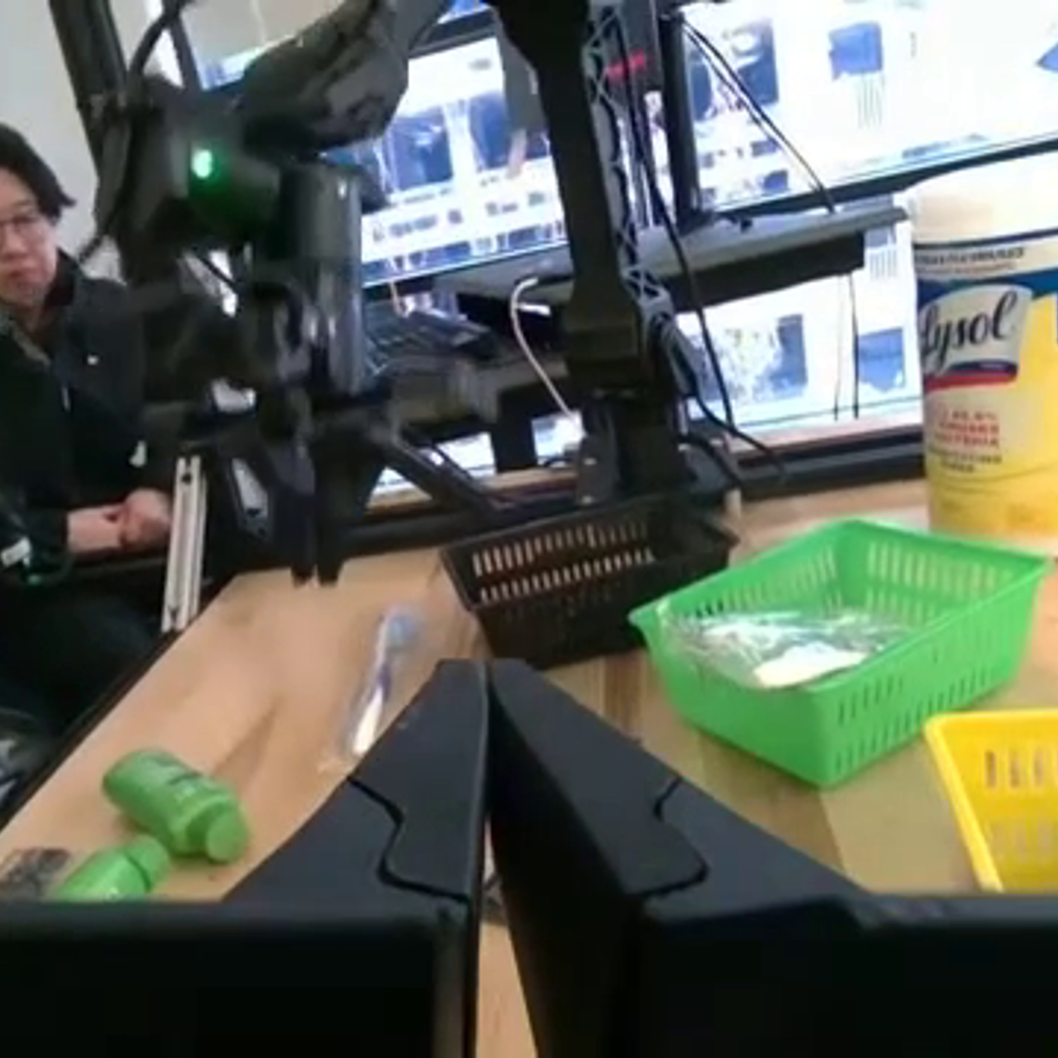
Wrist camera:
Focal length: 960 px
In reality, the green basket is 171 millimetres wide.
